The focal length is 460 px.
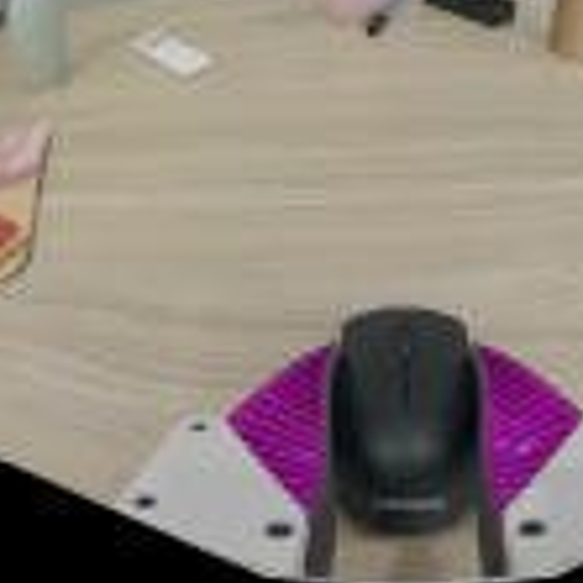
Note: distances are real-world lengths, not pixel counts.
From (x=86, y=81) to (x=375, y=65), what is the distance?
1.061 ft

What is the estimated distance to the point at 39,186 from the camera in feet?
1.073

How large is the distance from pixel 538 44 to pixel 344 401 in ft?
1.550

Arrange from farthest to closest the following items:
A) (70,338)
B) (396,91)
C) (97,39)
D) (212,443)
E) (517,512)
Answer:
(97,39) > (396,91) > (70,338) > (212,443) > (517,512)

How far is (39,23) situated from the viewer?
37.6 cm

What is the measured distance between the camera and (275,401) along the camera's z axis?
125 millimetres

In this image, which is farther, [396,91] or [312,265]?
[396,91]

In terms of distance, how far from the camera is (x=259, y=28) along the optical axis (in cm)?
47.4

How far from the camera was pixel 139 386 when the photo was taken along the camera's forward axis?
0.709 ft

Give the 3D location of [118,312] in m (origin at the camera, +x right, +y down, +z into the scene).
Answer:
(-0.098, 0.016, 0.245)

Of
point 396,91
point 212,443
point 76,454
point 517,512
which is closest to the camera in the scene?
point 517,512

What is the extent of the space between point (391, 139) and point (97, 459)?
0.926ft

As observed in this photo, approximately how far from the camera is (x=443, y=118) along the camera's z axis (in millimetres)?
323

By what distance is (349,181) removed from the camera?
0.288 m

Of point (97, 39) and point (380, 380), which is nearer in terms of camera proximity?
point (380, 380)

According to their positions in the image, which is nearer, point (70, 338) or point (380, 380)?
point (380, 380)

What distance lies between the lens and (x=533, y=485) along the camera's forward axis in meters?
0.078

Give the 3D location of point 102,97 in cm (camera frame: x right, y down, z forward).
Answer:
(-20.3, -17.7, 40.9)

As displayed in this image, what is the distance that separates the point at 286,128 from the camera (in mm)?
334

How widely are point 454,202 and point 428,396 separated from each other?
0.574 feet

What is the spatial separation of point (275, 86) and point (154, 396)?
0.947 ft

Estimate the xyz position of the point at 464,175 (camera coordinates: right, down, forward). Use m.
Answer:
(0.113, -0.074, 0.278)

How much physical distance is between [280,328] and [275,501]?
0.144m
